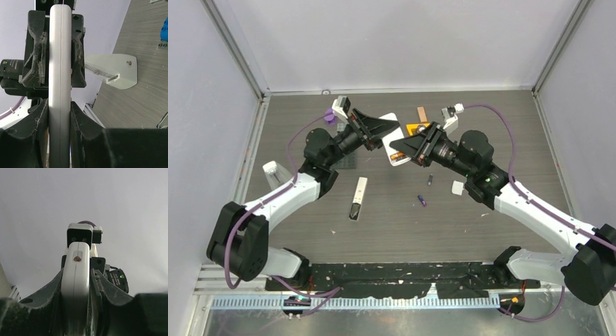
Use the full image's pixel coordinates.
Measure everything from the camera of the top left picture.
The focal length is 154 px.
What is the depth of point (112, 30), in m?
0.73
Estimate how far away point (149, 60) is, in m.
0.47
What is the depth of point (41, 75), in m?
0.13
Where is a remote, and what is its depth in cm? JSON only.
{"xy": [59, 71], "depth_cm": 11.2}
